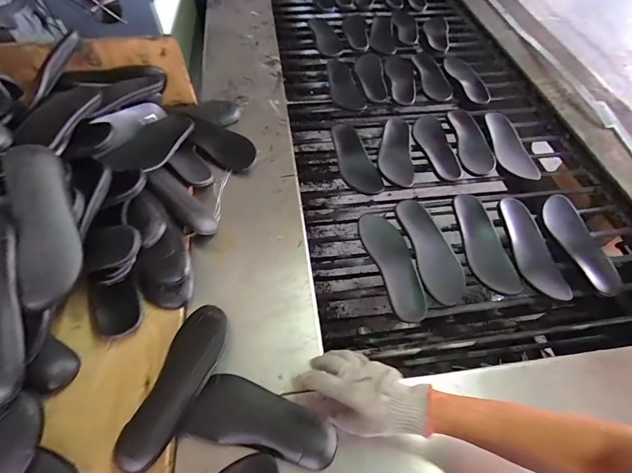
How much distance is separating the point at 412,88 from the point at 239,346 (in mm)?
927

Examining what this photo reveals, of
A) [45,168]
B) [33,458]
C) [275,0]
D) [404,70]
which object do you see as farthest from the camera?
[275,0]

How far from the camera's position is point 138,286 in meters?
0.599

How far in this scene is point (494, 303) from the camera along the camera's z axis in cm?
67.5

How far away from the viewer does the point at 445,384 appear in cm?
56.2

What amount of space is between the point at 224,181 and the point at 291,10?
2.851 ft

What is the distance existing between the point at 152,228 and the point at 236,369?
0.950 feet

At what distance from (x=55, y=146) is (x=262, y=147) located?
413mm

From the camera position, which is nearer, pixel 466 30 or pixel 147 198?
pixel 147 198

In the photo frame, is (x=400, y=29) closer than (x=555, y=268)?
No

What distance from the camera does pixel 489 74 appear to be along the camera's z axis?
1.042 meters

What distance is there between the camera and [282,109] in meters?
0.926

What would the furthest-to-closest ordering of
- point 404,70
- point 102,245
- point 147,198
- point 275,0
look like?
point 275,0 > point 404,70 > point 147,198 > point 102,245

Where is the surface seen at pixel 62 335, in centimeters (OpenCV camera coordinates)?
(-44.0, 17.2, 57.6)

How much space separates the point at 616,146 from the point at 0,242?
4.210ft

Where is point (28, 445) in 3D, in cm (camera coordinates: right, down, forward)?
(-38.9, 28.3, 45.1)

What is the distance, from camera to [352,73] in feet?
3.395

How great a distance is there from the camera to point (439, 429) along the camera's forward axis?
0.401m

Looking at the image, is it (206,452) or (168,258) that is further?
(168,258)

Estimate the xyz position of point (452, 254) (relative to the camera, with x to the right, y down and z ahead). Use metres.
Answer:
(0.289, 0.038, 0.707)

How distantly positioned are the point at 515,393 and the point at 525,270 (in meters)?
0.281

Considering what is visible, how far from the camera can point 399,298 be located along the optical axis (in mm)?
643

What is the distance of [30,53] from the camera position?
0.738 meters
